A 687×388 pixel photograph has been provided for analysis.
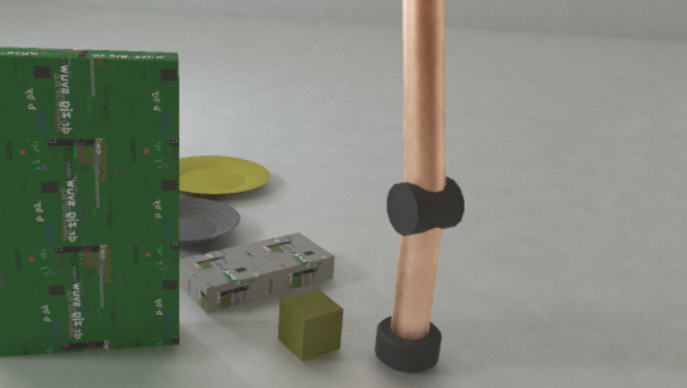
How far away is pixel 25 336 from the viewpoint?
0.73 meters

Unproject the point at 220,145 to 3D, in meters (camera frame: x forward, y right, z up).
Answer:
(1.489, -0.264, 0.104)

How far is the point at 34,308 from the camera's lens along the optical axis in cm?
72.4

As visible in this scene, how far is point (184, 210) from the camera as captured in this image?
3.661 ft

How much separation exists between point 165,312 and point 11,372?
0.532 ft

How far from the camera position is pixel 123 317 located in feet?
2.47

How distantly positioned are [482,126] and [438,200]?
3.789 ft

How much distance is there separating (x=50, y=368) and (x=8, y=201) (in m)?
0.18

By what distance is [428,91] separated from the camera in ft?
2.26

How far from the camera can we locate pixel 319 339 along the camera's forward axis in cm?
77.7

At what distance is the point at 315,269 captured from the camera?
933 mm

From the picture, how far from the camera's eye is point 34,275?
0.71 meters

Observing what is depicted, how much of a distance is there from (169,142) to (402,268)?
0.908 feet

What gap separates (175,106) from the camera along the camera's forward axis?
0.68 metres

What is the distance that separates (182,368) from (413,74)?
393 mm

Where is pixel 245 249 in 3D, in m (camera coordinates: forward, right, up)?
(0.945, -0.133, -0.075)

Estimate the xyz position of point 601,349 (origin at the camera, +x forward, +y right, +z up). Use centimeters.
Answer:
(84.4, 30.9, -18.7)
